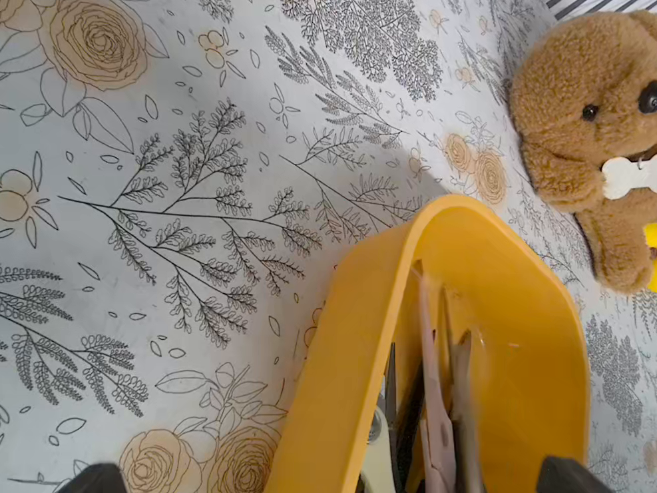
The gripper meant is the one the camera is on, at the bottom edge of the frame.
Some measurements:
The TCP must translate sideways to align with the shallow orange-yellow plastic storage box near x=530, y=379, by 12.7 centimetres to the right.
The estimated depth of the shallow orange-yellow plastic storage box from the camera is 27.5 centimetres.
